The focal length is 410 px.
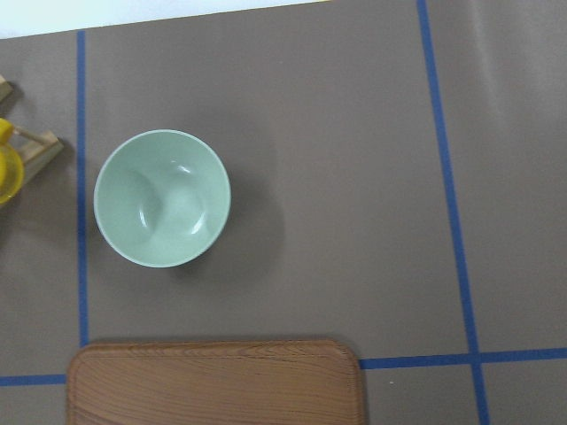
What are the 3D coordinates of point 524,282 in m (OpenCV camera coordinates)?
(0.239, 0.068, 0.410)

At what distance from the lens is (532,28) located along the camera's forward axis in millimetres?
446

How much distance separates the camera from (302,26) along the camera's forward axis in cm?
47.3

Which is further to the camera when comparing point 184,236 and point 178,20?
point 178,20

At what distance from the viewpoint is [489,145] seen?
0.43 meters

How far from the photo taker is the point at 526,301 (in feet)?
1.34

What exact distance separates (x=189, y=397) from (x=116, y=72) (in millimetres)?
374

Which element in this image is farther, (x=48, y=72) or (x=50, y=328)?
(x=48, y=72)

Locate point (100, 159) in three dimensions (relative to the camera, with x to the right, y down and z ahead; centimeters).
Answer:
(-21.0, -6.3, 47.2)

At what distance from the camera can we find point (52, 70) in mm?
496

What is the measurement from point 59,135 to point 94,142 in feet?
0.14

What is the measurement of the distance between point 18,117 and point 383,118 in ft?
1.40

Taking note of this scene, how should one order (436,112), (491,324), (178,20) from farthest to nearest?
1. (178,20)
2. (436,112)
3. (491,324)

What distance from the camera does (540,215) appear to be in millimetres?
418

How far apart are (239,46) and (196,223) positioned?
0.21 metres

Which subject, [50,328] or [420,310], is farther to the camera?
[50,328]

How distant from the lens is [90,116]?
48.2 centimetres

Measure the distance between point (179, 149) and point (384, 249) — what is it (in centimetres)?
23.6

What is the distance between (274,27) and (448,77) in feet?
0.67

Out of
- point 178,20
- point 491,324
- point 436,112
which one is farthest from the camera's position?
point 178,20

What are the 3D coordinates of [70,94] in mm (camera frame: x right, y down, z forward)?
(-254, -143, 489)

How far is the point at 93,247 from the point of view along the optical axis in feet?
1.50

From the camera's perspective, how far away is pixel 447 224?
0.42 m
